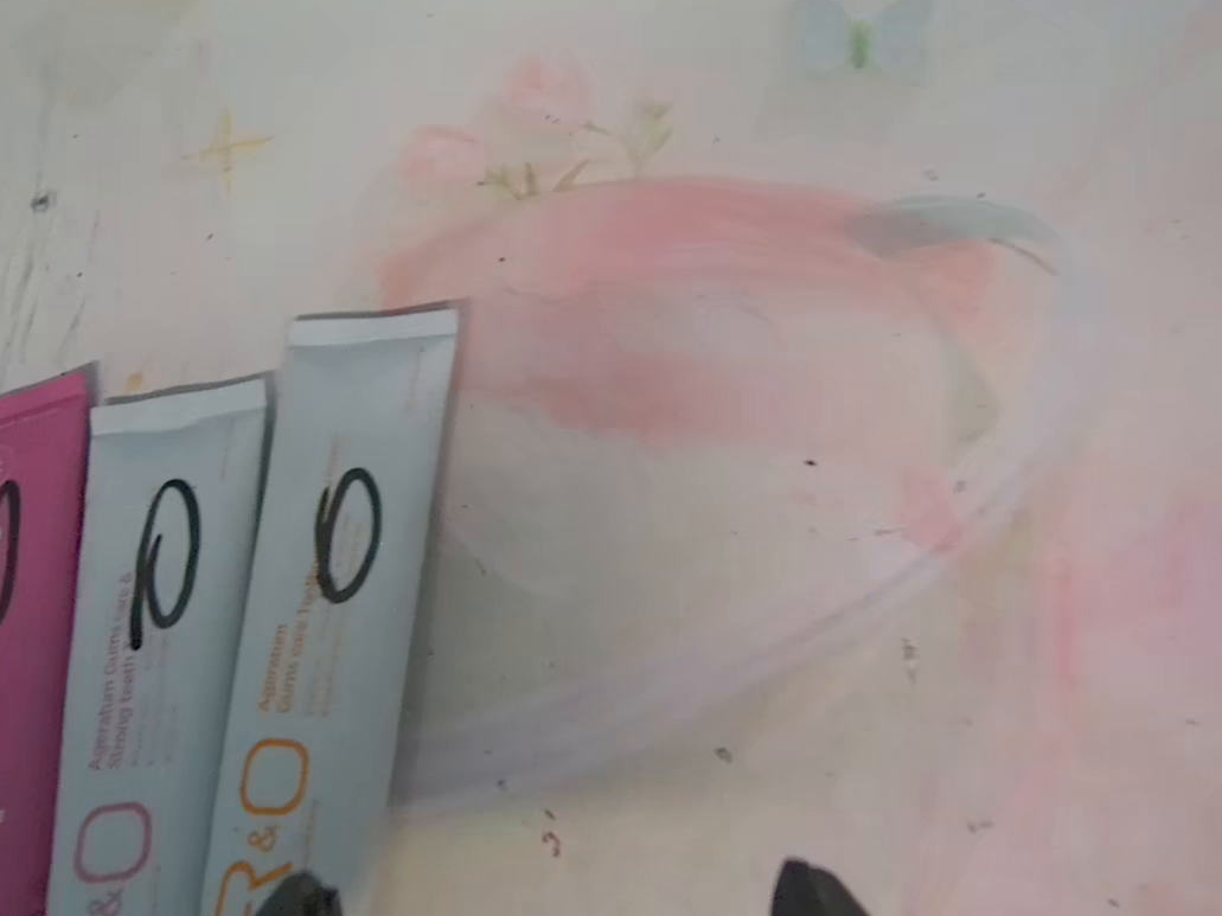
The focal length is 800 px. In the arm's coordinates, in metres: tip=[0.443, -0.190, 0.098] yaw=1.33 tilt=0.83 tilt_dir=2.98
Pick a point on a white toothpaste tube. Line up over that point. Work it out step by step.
White toothpaste tube: pixel (369, 367)
Where the gripper would land: (592, 804)
Gap right in the picture ~ -0.057 m
Gap up in the picture ~ 0.099 m
Picture right, in the arm's axes = (cos(yaw), sin(yaw)) = (cos(1.33), sin(1.33)) = (0.238, 0.971)
Picture up, in the arm's axes = (-sin(yaw), cos(yaw)) = (-0.971, 0.238)
Move = gap right * picture right + gap up * picture up = -0.057 * (0.238, 0.971) + 0.099 * (-0.971, 0.238) = (-0.110, -0.032) m
Target = tip + move = (0.443, -0.190) + (-0.110, -0.032) = (0.333, -0.222) m
Distance to move = sqrt((-0.110)**2 + (-0.032)**2) = 0.115 m
Already lined up (within 0.02 m)? 0.115 >= 0.02, so no
